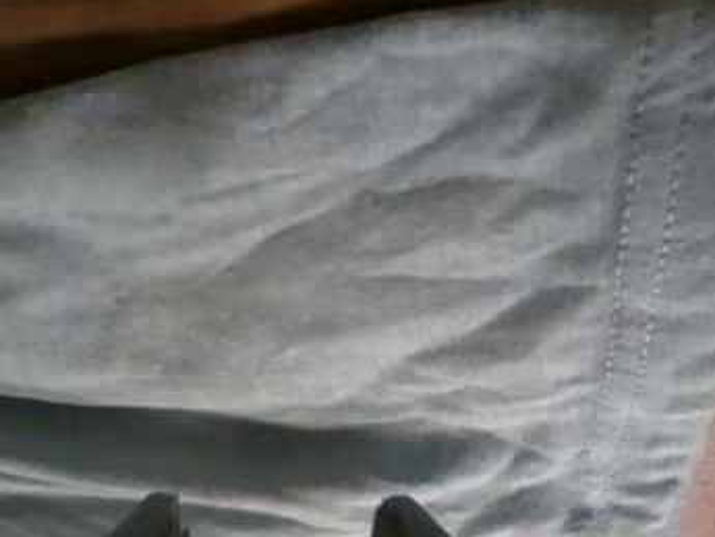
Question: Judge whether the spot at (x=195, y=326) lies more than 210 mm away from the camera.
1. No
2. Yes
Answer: 1

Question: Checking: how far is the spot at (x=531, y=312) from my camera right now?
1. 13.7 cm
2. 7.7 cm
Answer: 1

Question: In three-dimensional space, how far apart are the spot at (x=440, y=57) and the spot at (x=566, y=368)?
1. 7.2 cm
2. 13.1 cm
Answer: 1

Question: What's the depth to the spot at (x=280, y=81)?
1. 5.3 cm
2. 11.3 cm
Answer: 2

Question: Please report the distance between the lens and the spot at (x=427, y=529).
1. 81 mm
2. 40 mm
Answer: 1

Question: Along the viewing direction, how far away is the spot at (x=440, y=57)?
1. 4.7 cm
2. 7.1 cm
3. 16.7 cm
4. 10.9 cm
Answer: 4

